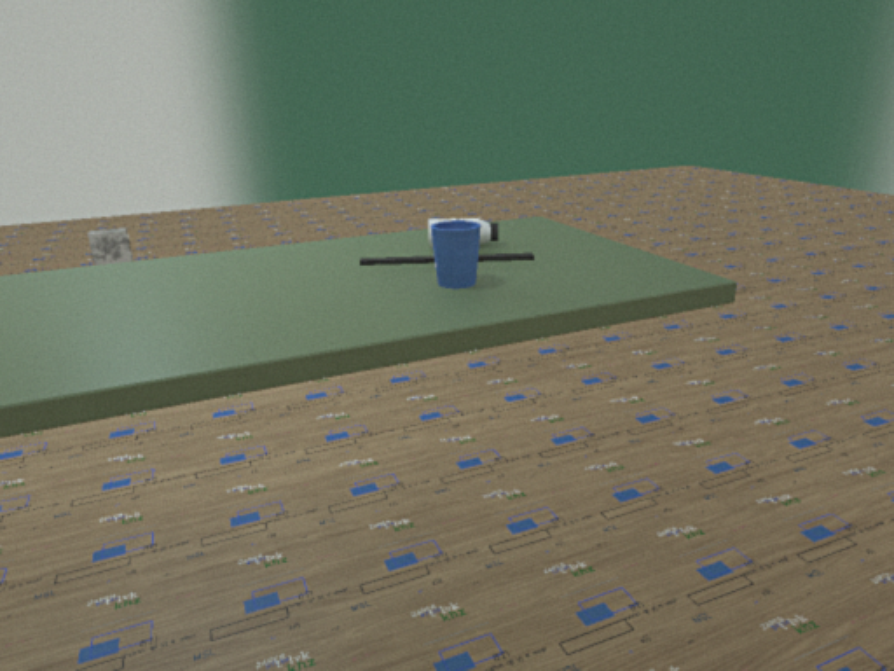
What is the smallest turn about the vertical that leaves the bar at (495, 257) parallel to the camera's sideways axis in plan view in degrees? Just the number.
2
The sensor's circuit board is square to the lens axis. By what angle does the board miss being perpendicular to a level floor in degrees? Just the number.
21
